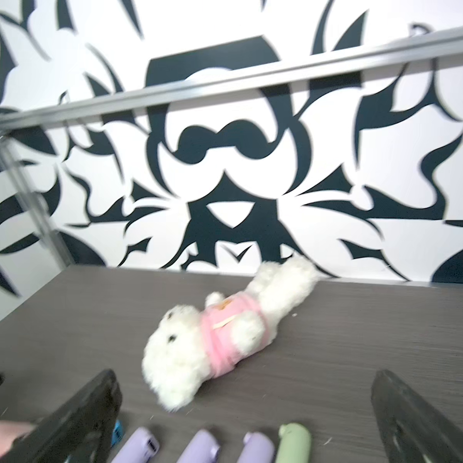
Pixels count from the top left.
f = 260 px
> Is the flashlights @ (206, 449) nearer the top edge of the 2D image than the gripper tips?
No
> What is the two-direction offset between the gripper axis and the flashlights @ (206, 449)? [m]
Left by 0.06 m; down by 0.28 m
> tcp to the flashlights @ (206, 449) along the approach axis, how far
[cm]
About 11 cm
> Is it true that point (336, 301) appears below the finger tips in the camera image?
No
